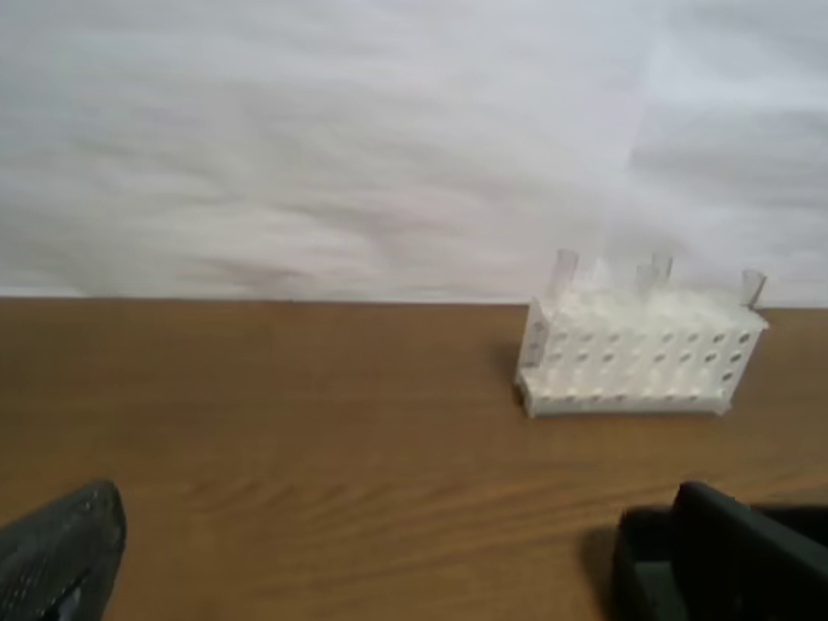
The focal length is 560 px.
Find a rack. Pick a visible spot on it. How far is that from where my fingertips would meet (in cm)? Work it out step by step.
Where the fingertips would meet: pixel (394, 518), depth ≈ 9.7 cm
Rack: pixel (640, 352), depth ≈ 44.4 cm
Ahead = object depth − fingertip depth = 44.4 − 9.7 = 34.7 cm
Right of the fingertips ≈ 19.7 cm
Down from the fingertips ≈ -0.3 cm
Distance = √(ahead² + right² + down²) = √(34.7² + 19.7² + (-0.3)²) = 39.9 cm
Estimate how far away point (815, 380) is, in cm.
53.4
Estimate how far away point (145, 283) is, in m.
0.588
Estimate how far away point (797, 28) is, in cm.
50.6
